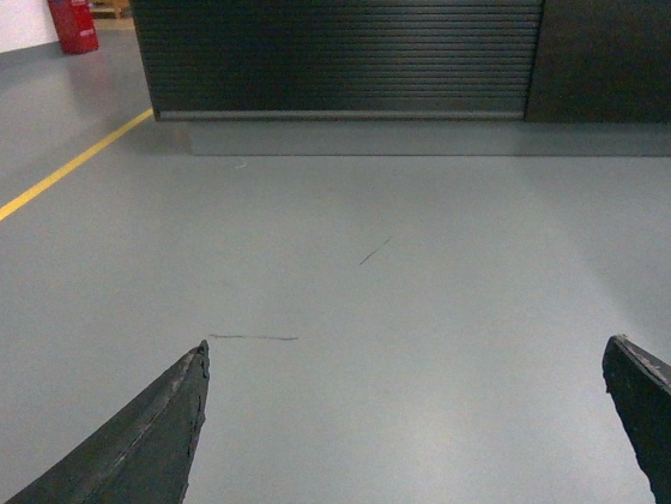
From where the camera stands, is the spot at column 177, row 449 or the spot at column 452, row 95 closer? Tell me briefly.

Looks like the spot at column 177, row 449.

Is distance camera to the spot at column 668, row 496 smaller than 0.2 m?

Yes.

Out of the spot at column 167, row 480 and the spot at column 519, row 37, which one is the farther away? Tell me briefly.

Farther: the spot at column 519, row 37

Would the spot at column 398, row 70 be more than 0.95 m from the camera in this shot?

Yes.

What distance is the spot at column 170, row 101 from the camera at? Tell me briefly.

About 1.65 m from the camera.

